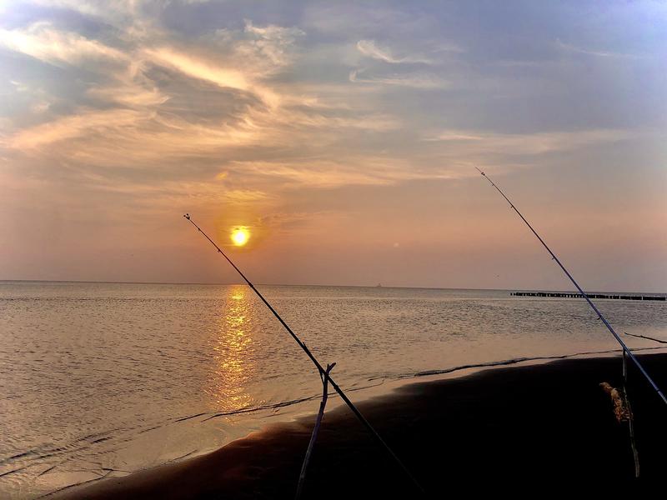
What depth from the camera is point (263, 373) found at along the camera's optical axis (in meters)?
21.2

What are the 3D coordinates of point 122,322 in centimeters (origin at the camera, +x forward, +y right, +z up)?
(4625, -1987, -686)

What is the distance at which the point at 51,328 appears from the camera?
39.9 m

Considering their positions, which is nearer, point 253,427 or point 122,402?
point 253,427

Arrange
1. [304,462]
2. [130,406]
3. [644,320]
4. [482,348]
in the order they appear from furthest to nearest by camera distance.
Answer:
1. [644,320]
2. [482,348]
3. [130,406]
4. [304,462]

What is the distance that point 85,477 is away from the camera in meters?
9.66

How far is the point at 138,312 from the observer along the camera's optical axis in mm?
63125

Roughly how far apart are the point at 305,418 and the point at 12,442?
727 centimetres

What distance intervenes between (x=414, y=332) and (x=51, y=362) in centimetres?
2471

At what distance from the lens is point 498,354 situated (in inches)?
1027

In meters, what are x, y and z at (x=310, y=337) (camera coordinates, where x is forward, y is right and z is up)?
(34.94, -1.63, -6.25)

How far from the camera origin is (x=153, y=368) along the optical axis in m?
22.3

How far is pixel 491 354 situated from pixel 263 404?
48.9 ft

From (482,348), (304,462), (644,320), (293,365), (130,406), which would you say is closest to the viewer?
(304,462)

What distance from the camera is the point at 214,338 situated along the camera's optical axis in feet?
116

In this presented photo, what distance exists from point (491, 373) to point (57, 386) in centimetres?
1682

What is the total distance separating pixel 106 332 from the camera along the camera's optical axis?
1468 inches

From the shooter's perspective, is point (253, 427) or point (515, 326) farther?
point (515, 326)

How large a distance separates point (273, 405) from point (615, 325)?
42.8 m

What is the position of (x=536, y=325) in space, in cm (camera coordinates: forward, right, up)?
(4628, 1910, -710)

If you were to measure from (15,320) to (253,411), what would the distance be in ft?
143

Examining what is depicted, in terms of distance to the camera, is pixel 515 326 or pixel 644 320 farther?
pixel 644 320

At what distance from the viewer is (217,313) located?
65.3 meters
